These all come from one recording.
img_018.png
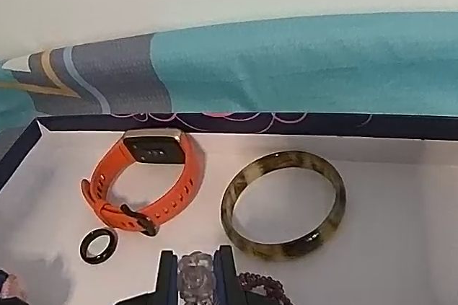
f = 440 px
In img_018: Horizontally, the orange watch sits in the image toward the left.
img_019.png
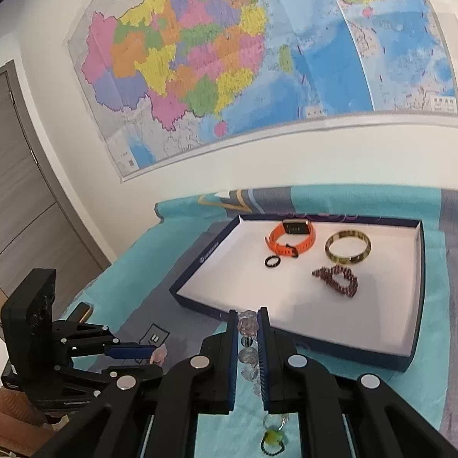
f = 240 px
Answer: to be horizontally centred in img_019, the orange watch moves left.
